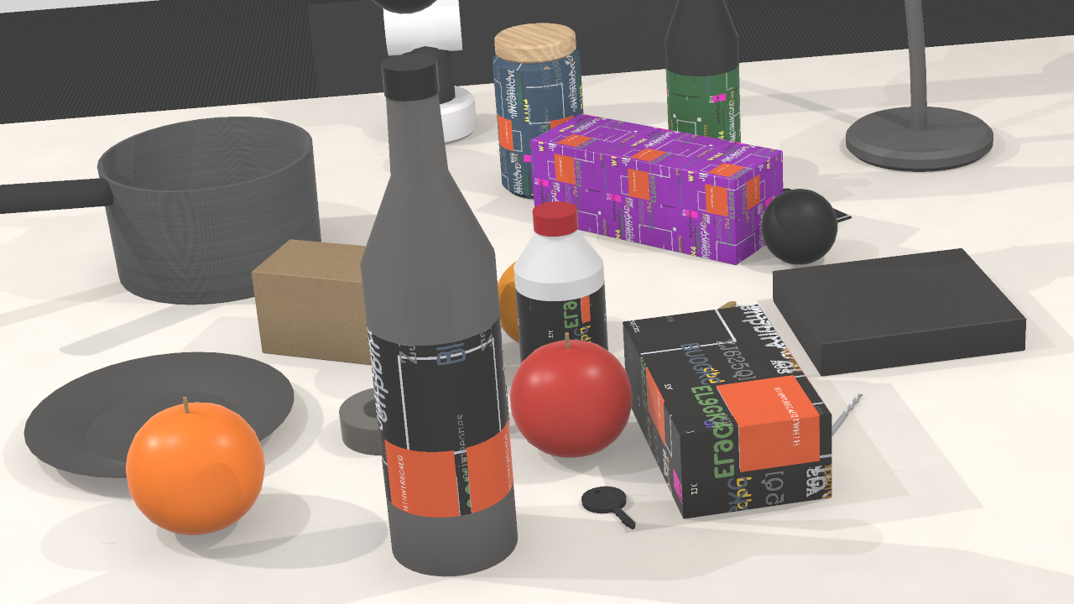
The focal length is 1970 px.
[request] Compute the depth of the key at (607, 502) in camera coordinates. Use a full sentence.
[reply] The key at (607, 502) appears at a camera distance of 1.21 metres.
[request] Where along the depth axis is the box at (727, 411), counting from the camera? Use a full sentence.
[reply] The box at (727, 411) lies at roughly 1.19 metres from the camera.
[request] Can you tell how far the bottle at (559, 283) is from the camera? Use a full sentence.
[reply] The bottle at (559, 283) lies at roughly 1.30 metres from the camera.
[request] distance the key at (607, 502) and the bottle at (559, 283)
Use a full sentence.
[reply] The key at (607, 502) and the bottle at (559, 283) sit about 0.17 metres from each other.
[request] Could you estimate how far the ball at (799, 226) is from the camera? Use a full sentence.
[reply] From where the picture was taken, the ball at (799, 226) is about 1.49 metres away.
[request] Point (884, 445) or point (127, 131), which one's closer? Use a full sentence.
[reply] Of point (127, 131) and point (884, 445), the lower depth value goes to point (884, 445).
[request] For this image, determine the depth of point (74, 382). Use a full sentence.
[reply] Point (74, 382) has a depth from the camera of 1.38 metres.
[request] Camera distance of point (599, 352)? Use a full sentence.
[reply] Judging by eye, point (599, 352) is 1.25 metres from the camera.
